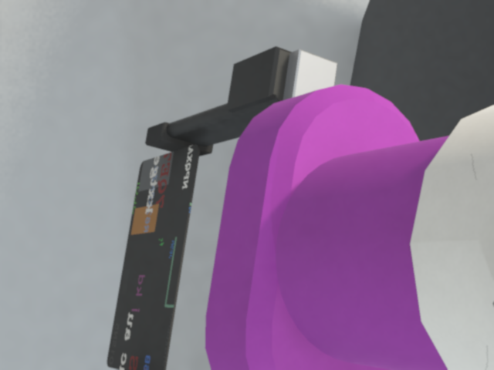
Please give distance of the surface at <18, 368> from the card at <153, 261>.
approximately 1.162 meters
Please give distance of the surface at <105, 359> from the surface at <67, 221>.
approximately 0.271 meters
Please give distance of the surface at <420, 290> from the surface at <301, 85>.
approximately 0.109 meters
